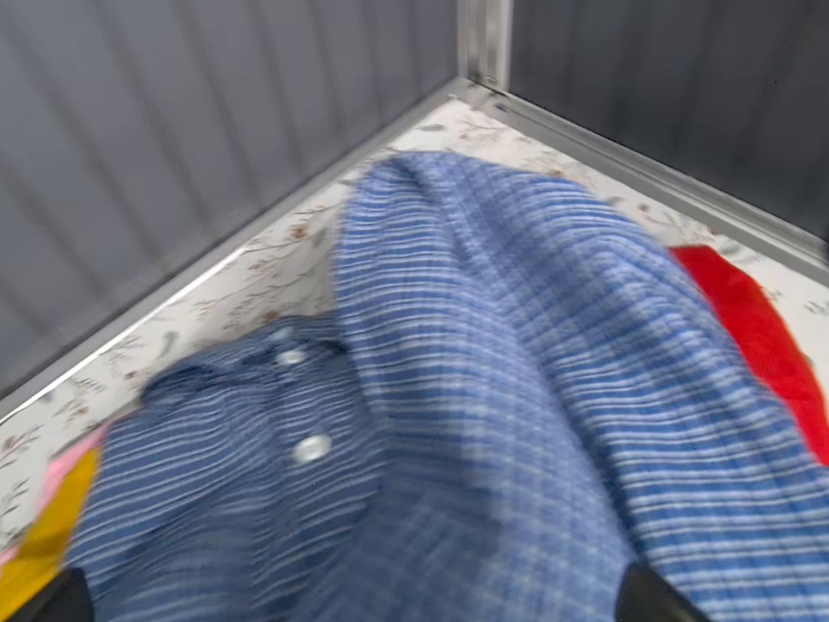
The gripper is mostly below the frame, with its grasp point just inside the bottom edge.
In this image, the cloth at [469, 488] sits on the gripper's right.
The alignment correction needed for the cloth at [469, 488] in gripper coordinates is 37 mm right and 33 mm down.
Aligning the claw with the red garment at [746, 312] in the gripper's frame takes 241 mm right and 64 mm down.
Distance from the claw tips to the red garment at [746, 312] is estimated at 329 mm.
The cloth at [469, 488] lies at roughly 160 mm from the camera.
